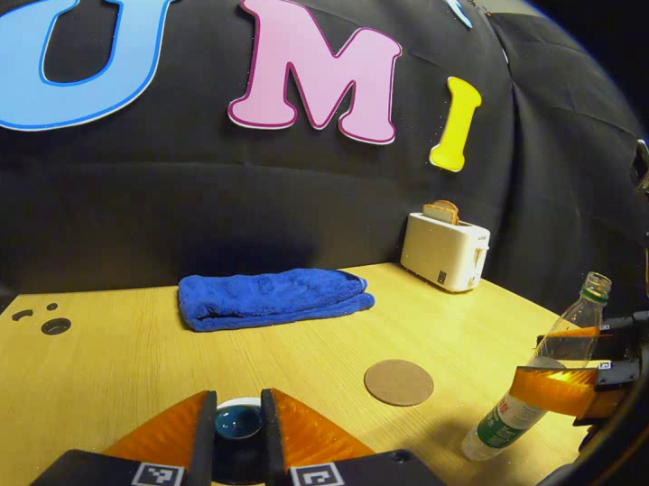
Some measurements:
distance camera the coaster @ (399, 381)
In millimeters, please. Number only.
324

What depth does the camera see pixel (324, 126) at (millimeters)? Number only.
471

